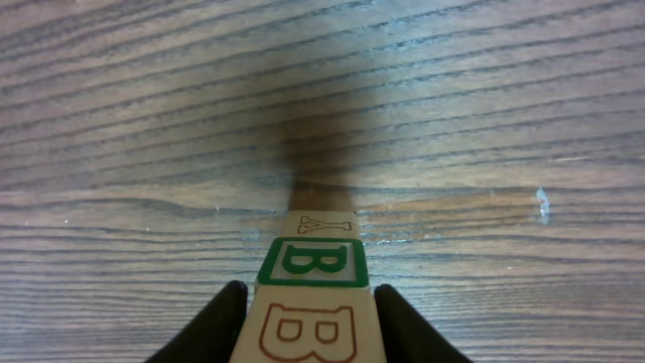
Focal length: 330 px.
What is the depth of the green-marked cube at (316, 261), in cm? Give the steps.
Physical span: about 3.0 cm
Edges: (265, 260), (365, 263)
Span in the image = sqrt((365 - 265)^2 + (263 - 260)^2) = 100 px
Distance = focal length * physical span / span in the image = 330 * 3.0 / 100 = 9.9 cm
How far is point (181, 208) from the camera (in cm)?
14.3
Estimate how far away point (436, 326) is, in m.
0.154
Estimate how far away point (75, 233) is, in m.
0.148
